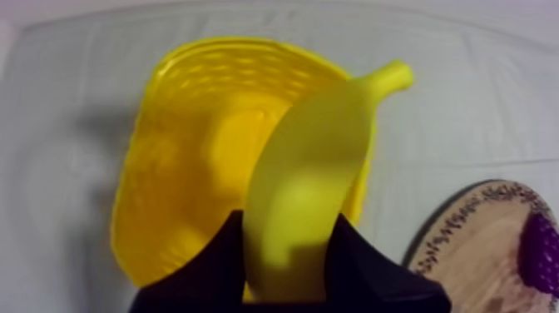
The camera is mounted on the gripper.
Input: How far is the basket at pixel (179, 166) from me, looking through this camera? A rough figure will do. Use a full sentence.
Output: The estimated depth of the basket at pixel (179, 166) from the camera is 329 millimeters.
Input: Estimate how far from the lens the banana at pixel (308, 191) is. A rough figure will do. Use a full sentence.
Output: From the lens, the banana at pixel (308, 191) is about 102 millimeters away.
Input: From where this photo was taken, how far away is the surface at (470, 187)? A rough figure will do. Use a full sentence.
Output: The camera's distance to the surface at (470, 187) comes out to 368 millimeters.
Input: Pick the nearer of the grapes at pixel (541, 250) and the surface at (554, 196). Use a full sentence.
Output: Of the grapes at pixel (541, 250) and the surface at (554, 196), nearest the camera position is the grapes at pixel (541, 250).
